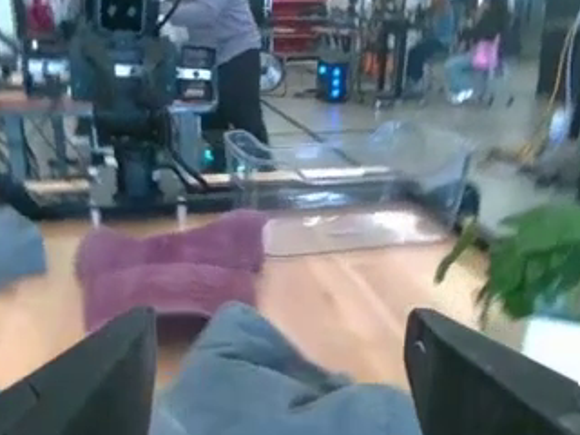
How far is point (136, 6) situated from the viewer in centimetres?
57.6

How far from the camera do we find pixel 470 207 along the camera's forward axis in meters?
0.740

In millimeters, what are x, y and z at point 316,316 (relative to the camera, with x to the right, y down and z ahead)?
(21, 85, 509)

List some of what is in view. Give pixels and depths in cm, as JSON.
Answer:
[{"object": "hats", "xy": [176, 267], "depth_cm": 48.2}]

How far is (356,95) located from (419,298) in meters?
4.227

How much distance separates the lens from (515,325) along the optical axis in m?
0.402

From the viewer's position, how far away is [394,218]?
0.743m

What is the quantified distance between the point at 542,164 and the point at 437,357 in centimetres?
382.4

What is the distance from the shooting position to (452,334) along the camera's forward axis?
0.096 metres

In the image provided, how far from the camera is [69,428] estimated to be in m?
0.061

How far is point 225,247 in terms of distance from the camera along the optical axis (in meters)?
0.533

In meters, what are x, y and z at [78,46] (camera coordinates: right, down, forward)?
(-0.195, -0.157, 0.536)

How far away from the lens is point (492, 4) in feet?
14.077

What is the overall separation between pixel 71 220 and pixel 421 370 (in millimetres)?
694

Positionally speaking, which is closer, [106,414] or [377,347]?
[106,414]

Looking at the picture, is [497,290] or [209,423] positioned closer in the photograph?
[209,423]

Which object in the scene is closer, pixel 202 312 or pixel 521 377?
pixel 521 377

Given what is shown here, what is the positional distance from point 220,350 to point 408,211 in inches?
18.64
